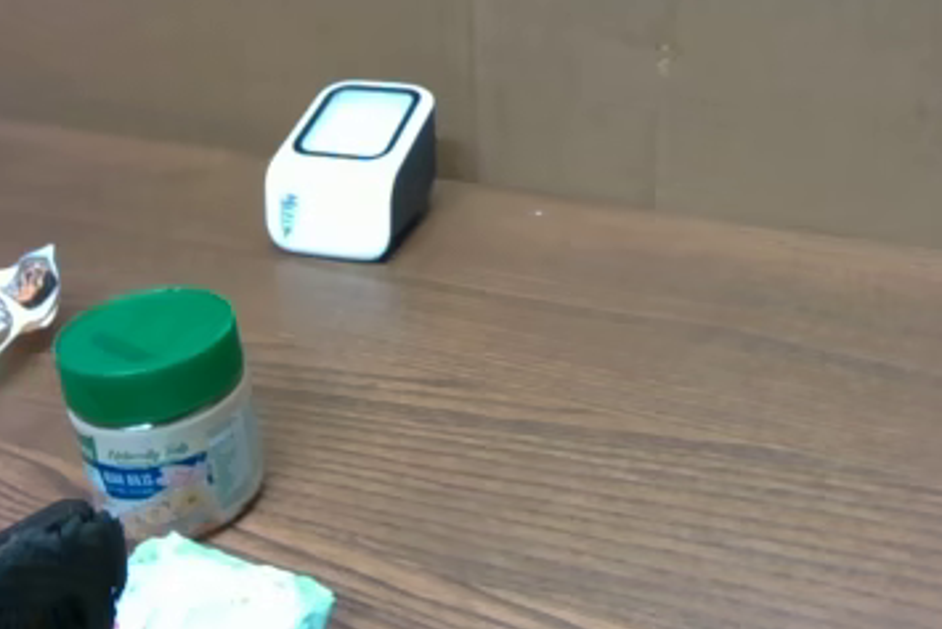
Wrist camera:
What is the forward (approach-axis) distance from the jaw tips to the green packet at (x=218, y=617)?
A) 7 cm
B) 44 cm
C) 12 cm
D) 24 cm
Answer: C)
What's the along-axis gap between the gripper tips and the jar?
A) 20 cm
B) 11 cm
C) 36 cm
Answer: A)
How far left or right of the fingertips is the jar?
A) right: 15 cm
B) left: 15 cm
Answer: B)
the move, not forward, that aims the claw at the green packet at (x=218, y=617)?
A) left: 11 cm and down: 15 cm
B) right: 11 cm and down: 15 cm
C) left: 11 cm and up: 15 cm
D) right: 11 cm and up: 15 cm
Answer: A)
